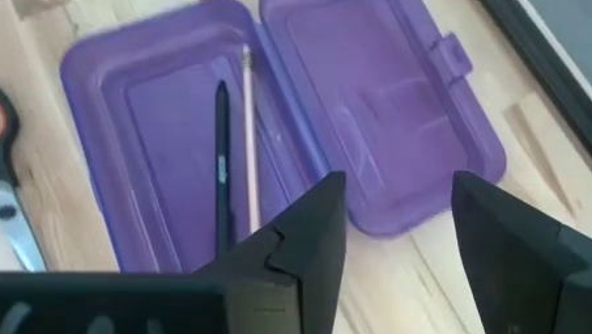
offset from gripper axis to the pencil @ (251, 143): Left 9.3 cm, then down 7.8 cm.
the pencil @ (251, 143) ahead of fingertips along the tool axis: 19.8 cm.
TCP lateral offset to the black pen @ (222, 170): Left 11.1 cm.
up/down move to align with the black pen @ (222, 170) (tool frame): Down 9.2 cm.
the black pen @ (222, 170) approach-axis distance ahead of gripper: 18.0 cm.
